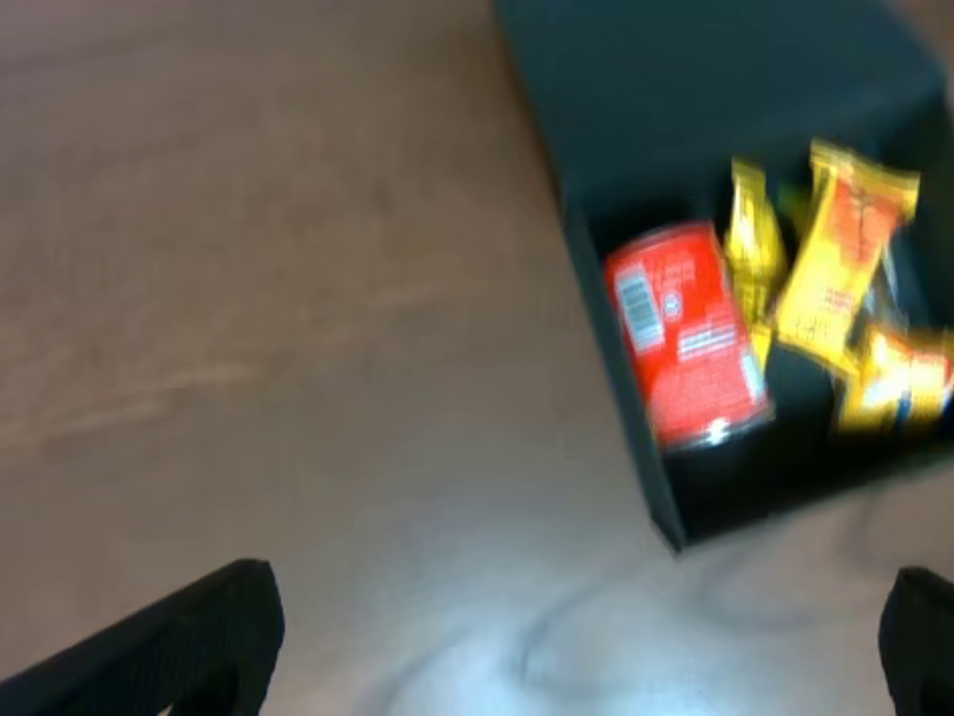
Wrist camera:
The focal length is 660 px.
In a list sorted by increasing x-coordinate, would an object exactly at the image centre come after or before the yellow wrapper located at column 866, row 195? before
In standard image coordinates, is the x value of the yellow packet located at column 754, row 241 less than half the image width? no
